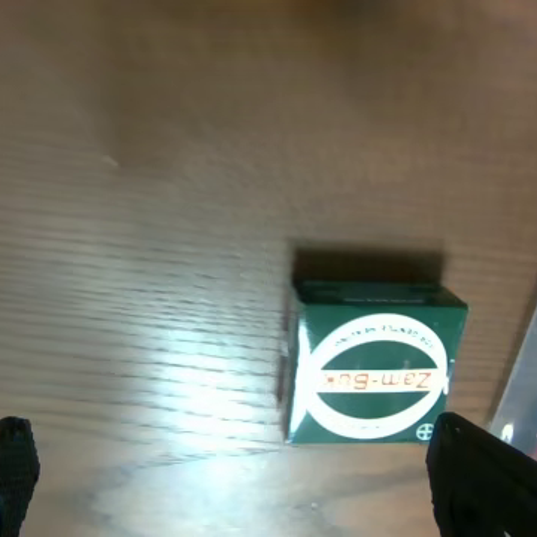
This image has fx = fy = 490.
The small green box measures 0.063 metres across.
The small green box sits 0.178 metres from the camera.
